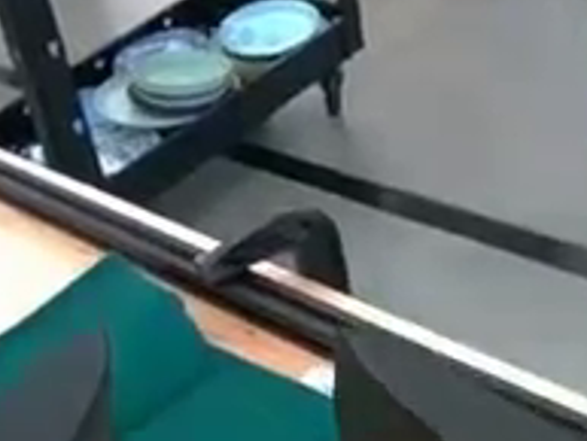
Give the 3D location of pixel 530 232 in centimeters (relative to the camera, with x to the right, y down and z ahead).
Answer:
(41.4, 2.2, 186.2)

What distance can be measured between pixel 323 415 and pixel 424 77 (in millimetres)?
1943

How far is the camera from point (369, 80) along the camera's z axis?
239.9 centimetres

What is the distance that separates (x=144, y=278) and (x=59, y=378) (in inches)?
19.22

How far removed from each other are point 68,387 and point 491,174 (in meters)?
1.98

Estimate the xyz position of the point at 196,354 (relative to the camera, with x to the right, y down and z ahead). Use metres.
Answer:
(-0.054, 0.071, 0.528)

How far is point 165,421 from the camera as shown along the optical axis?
1.623ft

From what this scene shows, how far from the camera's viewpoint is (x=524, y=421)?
8.6 centimetres

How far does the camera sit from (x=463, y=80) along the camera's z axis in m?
2.33

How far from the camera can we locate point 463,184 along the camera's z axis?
2010mm

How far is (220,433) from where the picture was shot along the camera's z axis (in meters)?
0.48

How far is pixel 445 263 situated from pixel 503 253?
0.329ft

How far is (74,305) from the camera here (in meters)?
0.56

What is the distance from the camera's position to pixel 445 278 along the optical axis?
1.79 m

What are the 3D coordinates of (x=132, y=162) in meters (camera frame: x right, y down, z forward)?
(-0.302, -0.106, 1.806)

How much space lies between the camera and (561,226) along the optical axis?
6.119ft
